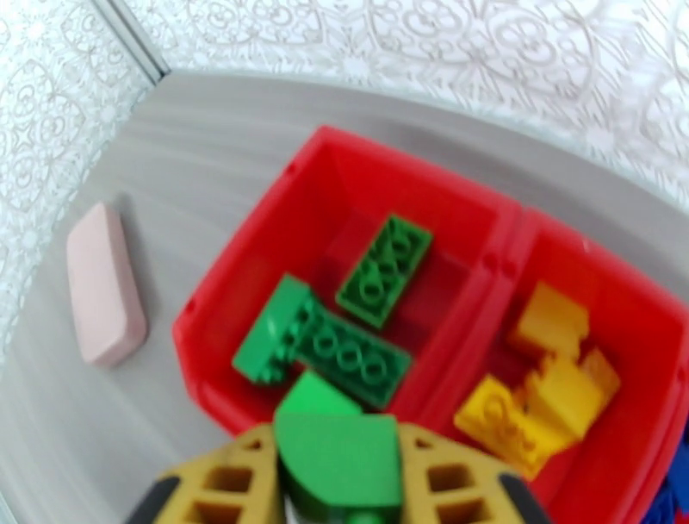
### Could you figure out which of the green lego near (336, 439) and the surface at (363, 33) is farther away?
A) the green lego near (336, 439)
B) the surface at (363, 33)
B)

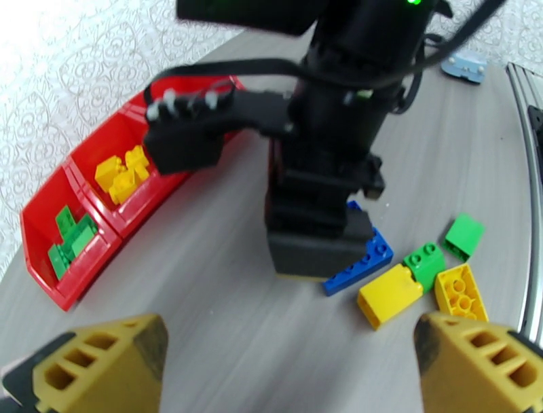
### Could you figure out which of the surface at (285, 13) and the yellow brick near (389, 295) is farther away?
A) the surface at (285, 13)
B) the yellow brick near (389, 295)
B)

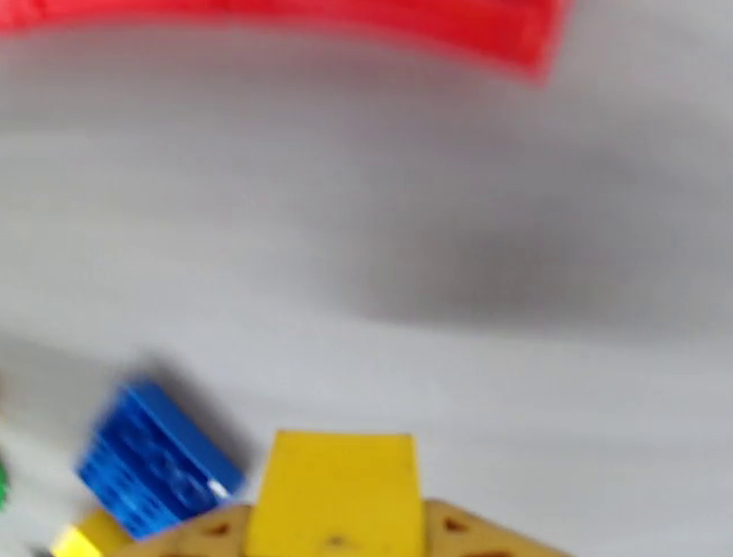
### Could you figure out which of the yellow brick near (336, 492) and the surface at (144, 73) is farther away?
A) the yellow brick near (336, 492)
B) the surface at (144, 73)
B)

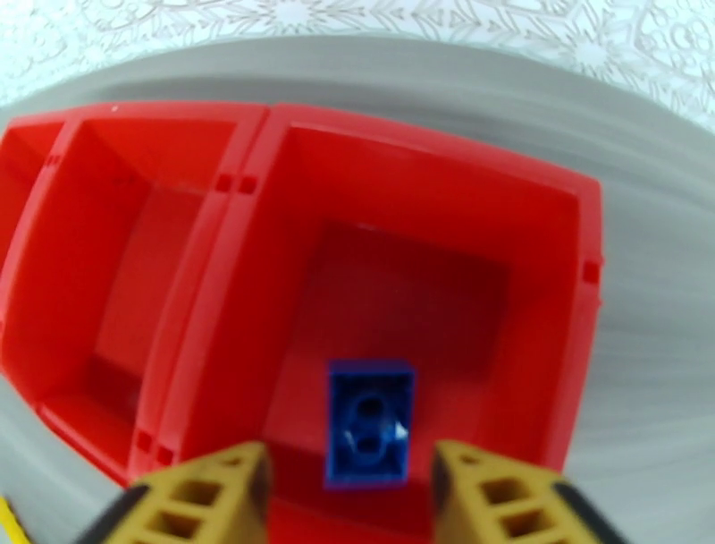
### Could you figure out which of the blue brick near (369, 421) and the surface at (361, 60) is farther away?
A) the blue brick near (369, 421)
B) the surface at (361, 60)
B)

